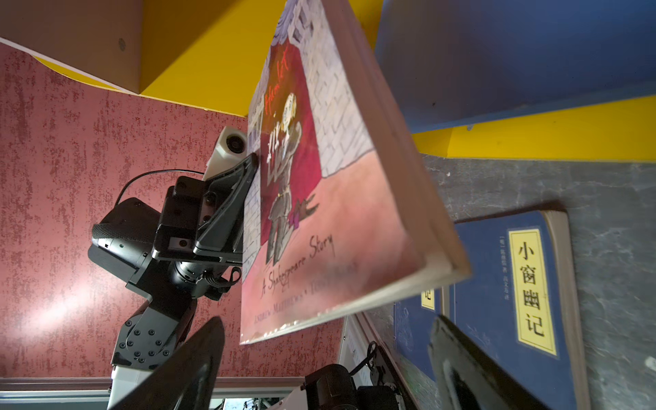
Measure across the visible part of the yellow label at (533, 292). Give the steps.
True size ≈ 2.6 cm
Edge pixels: (515, 295), (547, 291)
Apparent size = √((547 − 515)² + (295 − 291)²) = 32 px
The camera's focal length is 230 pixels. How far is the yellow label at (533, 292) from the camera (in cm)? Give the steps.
Depth = focal length × true size ÷ apparent size = 230 × 2.6 ÷ 32 = 18.7 cm
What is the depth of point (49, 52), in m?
0.153
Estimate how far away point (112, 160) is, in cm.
52.7
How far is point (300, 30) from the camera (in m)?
0.129
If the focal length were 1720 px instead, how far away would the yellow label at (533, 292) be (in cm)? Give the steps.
Depth = focal length × true size ÷ apparent size = 1720 × 2.6 ÷ 32 = 139.8 cm
